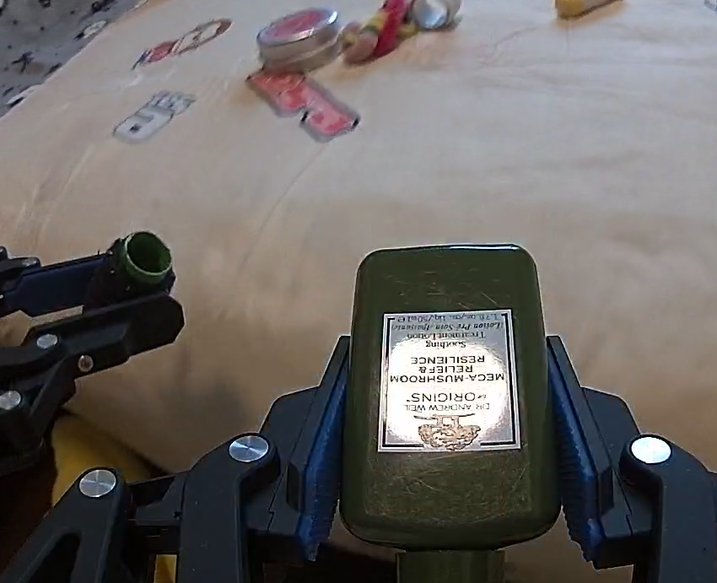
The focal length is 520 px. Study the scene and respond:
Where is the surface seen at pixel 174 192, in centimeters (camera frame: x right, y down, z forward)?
(-11.2, -5.6, 29.5)

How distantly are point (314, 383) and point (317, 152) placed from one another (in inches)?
5.26

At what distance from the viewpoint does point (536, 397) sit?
92 millimetres

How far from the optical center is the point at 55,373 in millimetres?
130

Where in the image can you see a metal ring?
(436, 5)

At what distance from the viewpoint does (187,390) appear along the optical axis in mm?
229

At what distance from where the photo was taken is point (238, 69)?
39.6 cm

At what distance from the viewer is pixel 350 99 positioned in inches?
12.10

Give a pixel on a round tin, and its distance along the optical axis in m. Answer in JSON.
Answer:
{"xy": [299, 37], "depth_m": 0.340}

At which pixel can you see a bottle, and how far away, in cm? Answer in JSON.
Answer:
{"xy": [450, 396], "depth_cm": 9.5}

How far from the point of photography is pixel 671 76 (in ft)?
0.791

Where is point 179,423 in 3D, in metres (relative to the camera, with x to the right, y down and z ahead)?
(-0.085, 0.063, 0.228)

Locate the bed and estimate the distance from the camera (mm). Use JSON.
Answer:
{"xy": [614, 195], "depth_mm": 197}

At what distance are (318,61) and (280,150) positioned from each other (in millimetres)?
106

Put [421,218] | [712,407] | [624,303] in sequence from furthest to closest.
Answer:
[421,218] → [624,303] → [712,407]

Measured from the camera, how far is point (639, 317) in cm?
16.3

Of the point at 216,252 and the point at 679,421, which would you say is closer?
the point at 679,421

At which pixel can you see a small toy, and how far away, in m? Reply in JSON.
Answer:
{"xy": [376, 30], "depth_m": 0.333}

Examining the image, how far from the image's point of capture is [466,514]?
84 millimetres

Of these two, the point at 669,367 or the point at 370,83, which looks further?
the point at 370,83

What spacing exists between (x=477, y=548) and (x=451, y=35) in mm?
343
